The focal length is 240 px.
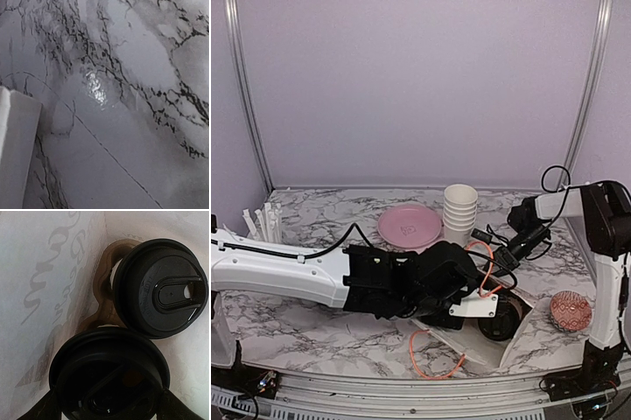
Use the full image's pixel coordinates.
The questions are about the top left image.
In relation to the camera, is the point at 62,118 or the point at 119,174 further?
the point at 62,118

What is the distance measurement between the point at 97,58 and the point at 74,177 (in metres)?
0.07

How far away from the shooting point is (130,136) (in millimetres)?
123

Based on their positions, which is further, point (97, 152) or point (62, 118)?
point (62, 118)

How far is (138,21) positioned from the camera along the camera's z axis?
131 millimetres

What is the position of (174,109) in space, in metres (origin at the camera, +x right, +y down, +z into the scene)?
(0.033, 0.002, 0.111)

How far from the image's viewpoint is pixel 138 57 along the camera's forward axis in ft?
0.42

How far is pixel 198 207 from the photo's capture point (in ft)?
0.31

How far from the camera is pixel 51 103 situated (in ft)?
0.54

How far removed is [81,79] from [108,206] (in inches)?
3.07

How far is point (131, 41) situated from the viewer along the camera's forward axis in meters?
0.13

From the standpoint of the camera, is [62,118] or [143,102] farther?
[62,118]

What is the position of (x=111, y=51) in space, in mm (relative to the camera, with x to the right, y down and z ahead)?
(5, -31, 139)

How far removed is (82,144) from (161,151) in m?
0.05

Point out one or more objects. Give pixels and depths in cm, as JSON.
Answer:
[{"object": "marble table", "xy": [170, 90], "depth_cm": 11.4}]

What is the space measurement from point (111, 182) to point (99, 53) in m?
0.08

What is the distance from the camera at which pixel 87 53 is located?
15.1cm

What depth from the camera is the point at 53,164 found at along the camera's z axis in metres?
0.15
